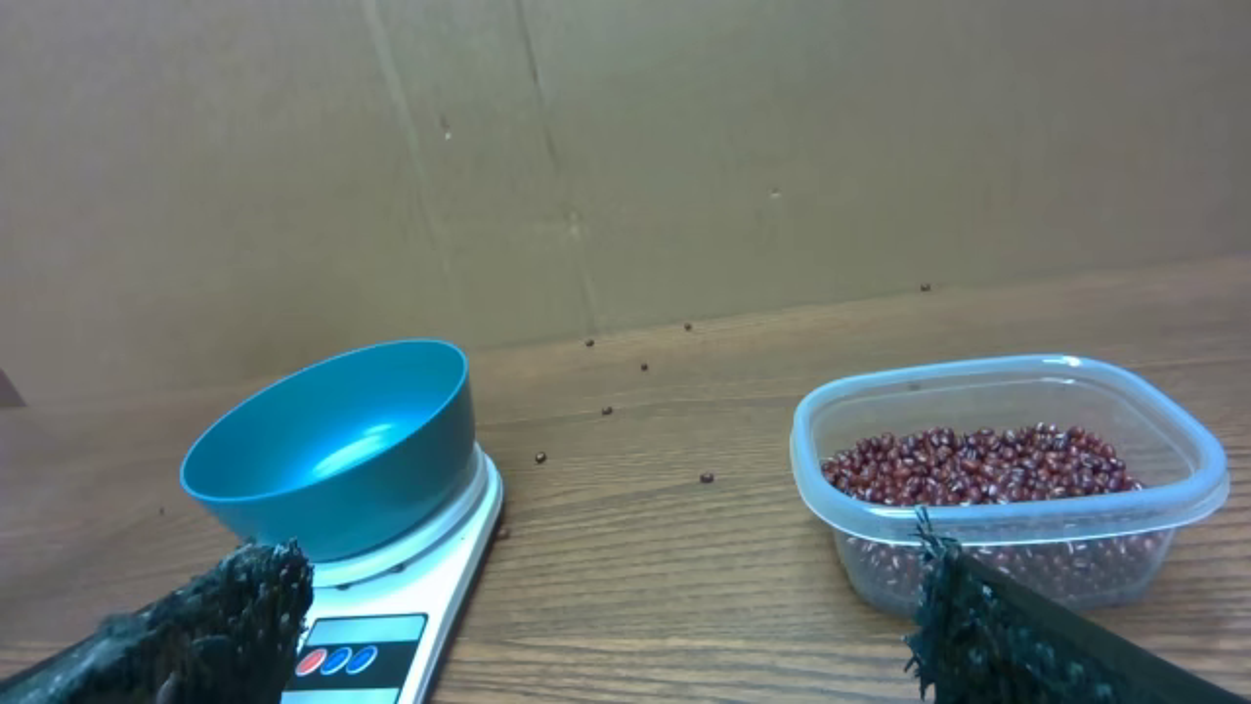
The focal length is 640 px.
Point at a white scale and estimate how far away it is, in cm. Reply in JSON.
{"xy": [388, 593], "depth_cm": 34.2}
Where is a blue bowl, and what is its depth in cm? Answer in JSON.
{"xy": [380, 466], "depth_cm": 31.8}
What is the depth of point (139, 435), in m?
0.672
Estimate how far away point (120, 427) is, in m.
0.708
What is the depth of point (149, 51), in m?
0.602
